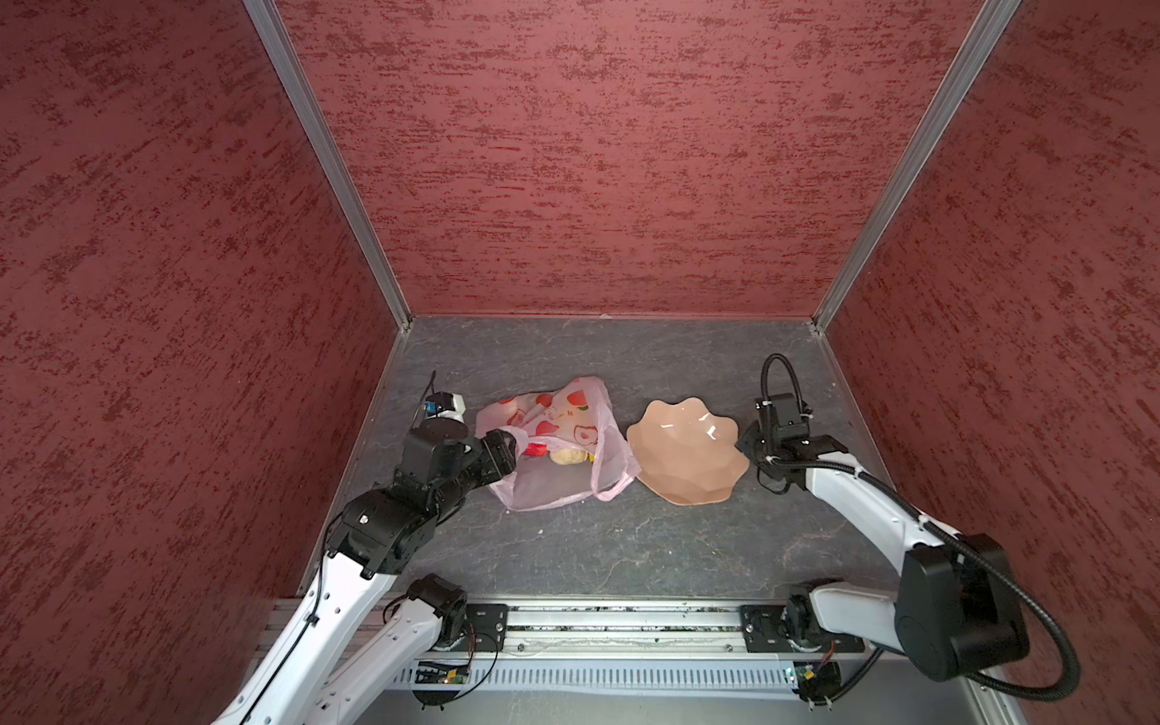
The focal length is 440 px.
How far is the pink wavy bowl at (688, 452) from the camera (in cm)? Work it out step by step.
Physical span ≈ 22.7 cm
Edges: (673, 402), (704, 503)
Apparent span = √((704 - 673)² + (503 - 402)²) = 106 px
Depth = focal length × physical span / apparent span = 440 × 22.7 / 106 = 94.2 cm
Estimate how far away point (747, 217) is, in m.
1.022
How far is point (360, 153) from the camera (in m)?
0.918
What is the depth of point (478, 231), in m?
1.051
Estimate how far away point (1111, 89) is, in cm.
57.5
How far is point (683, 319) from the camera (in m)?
1.254
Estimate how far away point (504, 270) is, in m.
1.151
